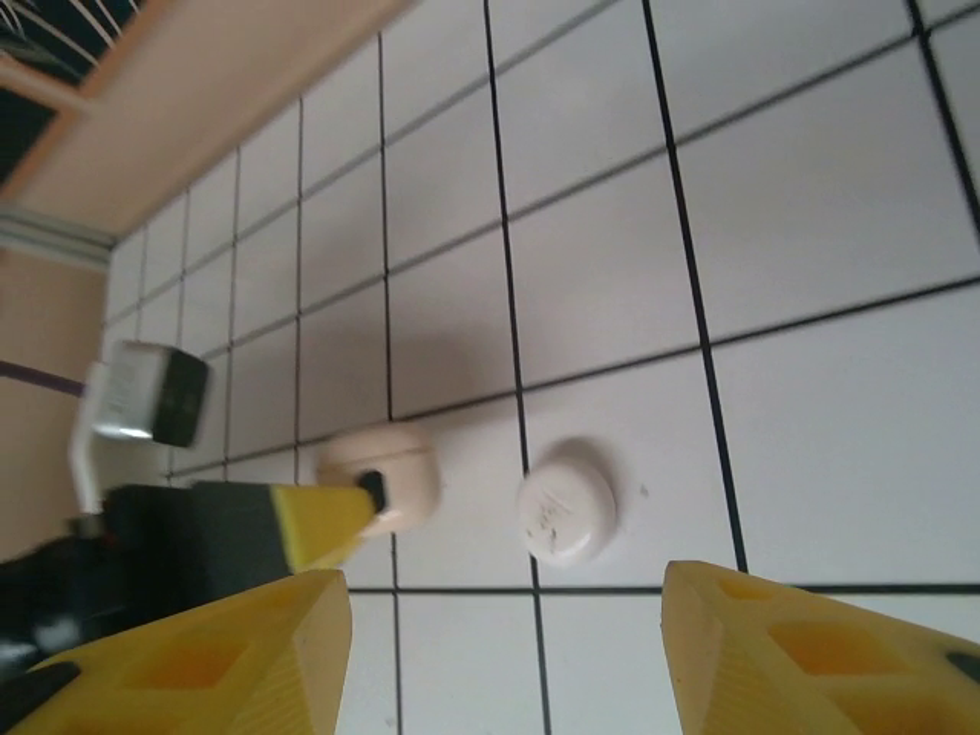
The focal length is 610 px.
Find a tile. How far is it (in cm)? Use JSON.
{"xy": [852, 414], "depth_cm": 22.3}
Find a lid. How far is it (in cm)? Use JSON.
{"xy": [567, 506], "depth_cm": 26.9}
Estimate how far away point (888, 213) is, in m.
0.225
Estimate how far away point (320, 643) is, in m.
0.080
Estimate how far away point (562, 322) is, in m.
0.310
